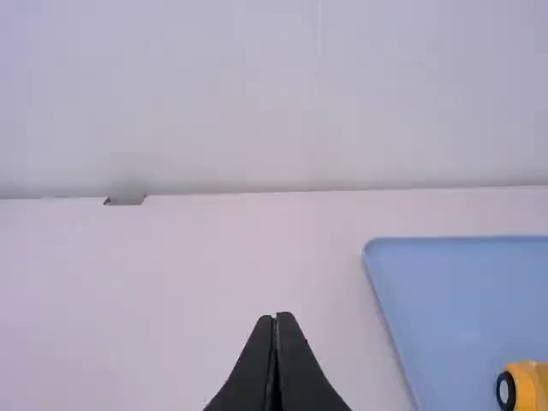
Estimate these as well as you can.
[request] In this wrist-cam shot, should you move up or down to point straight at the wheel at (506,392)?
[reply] down
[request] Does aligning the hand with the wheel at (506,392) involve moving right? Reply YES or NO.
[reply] YES.
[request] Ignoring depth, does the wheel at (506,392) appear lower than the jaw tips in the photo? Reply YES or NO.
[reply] YES.
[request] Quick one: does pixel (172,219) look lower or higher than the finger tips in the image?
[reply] Higher.
